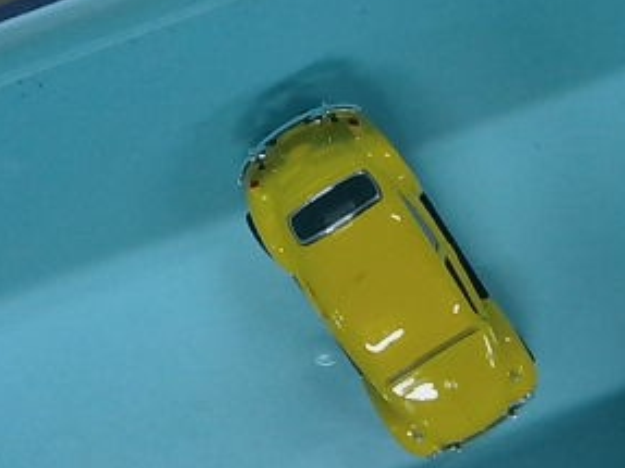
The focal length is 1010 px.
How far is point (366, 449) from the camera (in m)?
0.319
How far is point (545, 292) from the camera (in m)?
0.312
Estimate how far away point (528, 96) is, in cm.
29.9
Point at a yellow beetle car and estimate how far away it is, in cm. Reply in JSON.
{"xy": [342, 216], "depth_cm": 26.8}
